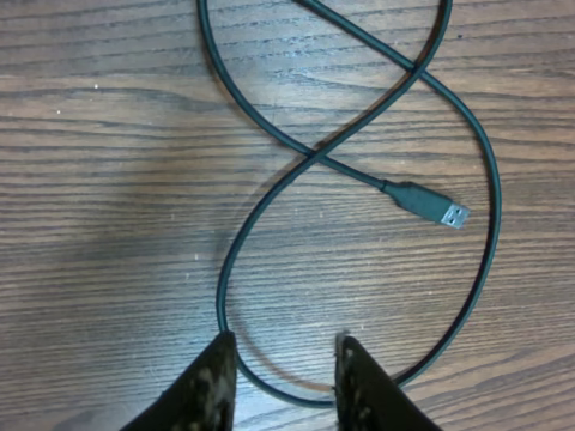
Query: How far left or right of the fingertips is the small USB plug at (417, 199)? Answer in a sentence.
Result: Compared with the fingertips, the small USB plug at (417, 199) sits off to the side by 6.5 cm right.
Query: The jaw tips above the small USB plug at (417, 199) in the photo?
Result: No.
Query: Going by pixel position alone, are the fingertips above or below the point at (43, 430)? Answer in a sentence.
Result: In the photo, the fingertips are above the point at (43, 430).
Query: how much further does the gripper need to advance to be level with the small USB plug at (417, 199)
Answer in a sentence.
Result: The remaining forward travel before the fingers are even with the small USB plug at (417, 199) is 11.2 cm.
